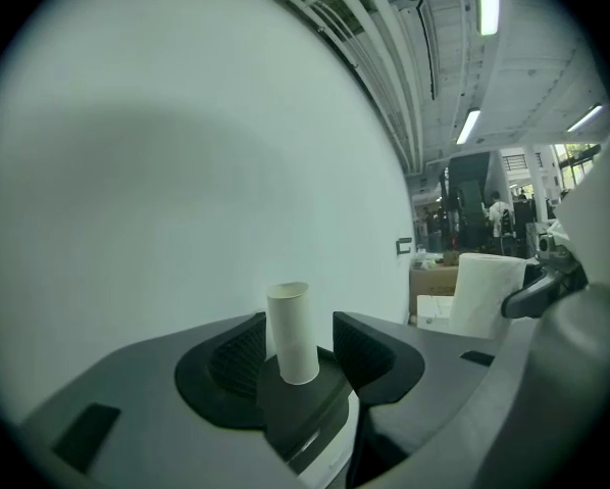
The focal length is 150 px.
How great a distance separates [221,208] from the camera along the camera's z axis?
0.453 feet

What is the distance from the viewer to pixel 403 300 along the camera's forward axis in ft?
3.707

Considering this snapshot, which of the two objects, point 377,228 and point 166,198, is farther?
point 377,228

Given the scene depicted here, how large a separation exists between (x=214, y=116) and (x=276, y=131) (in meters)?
0.099

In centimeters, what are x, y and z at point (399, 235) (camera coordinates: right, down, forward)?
(68.5, -6.5, 102.1)

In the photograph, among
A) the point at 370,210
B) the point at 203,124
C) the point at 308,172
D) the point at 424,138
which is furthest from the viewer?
the point at 424,138

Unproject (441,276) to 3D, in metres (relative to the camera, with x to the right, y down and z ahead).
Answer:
(1.501, 0.352, 1.369)

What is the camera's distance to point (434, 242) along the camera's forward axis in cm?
330.2

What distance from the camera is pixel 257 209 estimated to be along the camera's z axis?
17.0cm

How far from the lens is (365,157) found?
0.575m

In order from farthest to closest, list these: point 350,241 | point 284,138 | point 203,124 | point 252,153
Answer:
point 350,241
point 284,138
point 252,153
point 203,124

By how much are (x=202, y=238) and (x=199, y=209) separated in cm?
2.7

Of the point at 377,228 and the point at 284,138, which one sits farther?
the point at 377,228

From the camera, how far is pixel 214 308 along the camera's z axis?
124 millimetres

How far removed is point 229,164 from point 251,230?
0.077 m

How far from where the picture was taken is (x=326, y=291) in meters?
0.264

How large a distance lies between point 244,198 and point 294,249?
0.307 ft

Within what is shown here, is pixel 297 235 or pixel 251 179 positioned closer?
pixel 251 179

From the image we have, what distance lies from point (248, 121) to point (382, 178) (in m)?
0.830

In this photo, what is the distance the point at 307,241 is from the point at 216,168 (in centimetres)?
15.5

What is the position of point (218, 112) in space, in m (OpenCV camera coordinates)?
(-0.101, -0.156, 0.133)

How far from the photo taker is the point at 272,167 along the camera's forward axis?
7.56 inches

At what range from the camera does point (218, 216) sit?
13.5cm
